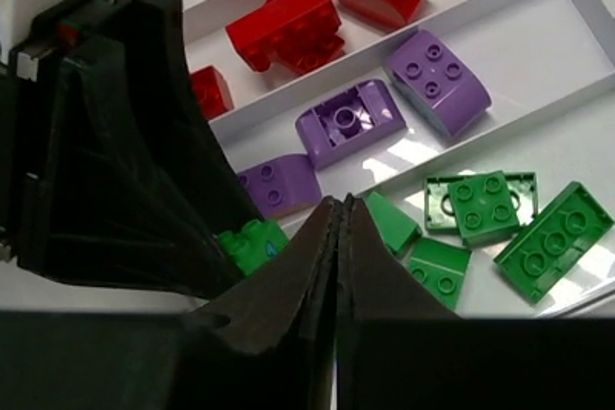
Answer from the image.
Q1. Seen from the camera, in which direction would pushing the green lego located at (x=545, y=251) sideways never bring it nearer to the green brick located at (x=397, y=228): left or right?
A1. right

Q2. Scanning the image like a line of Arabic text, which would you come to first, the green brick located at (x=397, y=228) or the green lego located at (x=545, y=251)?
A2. the green lego

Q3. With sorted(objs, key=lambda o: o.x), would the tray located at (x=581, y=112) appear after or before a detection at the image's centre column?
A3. after

